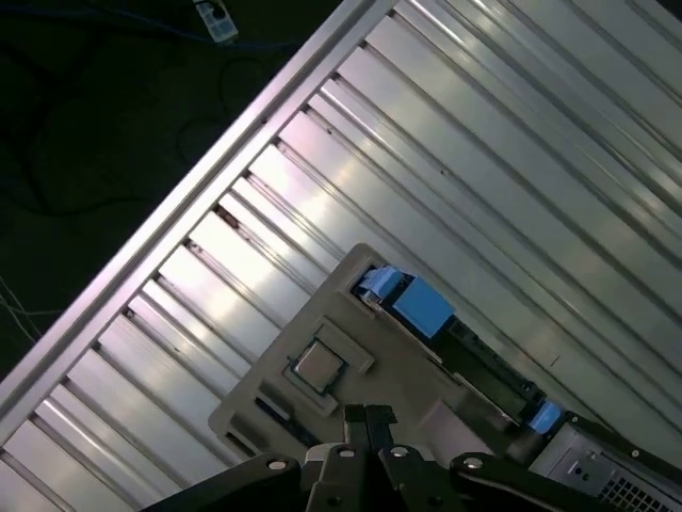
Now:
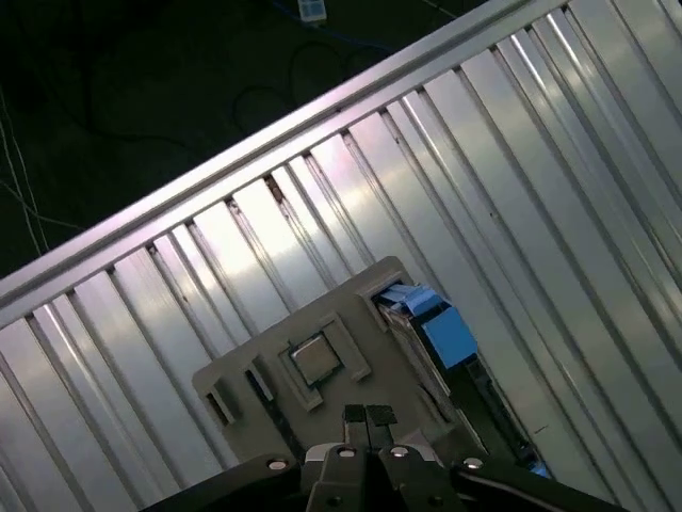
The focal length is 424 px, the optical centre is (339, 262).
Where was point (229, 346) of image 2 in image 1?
[233, 380]
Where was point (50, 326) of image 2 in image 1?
[58, 421]
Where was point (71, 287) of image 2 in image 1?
[64, 375]
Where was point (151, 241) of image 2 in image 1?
[126, 306]
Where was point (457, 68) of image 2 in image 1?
[364, 44]
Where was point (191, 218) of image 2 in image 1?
[156, 271]
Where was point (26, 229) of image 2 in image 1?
[18, 330]
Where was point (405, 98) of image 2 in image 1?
[323, 89]
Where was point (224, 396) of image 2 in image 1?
[242, 430]
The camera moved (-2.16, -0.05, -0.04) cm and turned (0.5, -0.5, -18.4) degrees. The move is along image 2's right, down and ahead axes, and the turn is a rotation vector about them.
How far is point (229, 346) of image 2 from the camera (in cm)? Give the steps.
In image 1: (233, 380)
Lens distortion: small
Corrected for the turn = (233, 380) rotated by (-0.5, 0.5, 18.4) degrees = (204, 345)
Disparity in x = 204 - 229 = -25 px
Pixels from centre = 204 - 339 = -135 px
Depth = (focal length * move right - pixels from centre * move ahead) / disparity = (424 * (-2.16) - (-135) * (-0.04)) / (-25) = (-915.84 - 5.4) / (-25) = -921.24 / (-25) = 36.8 cm
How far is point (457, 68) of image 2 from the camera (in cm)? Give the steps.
In image 1: (364, 44)
Lens distortion: small
Corrected for the turn = (364, 44) rotated by (-0.5, 0.5, 18.4) degrees = (434, 68)
Disparity in x = 434 - 457 = -23 px
Pixels from centre = 434 - 339 = 95 px
Depth = (focal length * move right - pixels from centre * move ahead) / disparity = (424 * (-2.16) - 95 * (-0.04)) / (-23) = (-915.84 - (-3.8)) / (-23) = -912.04 / (-23) = 39.7 cm
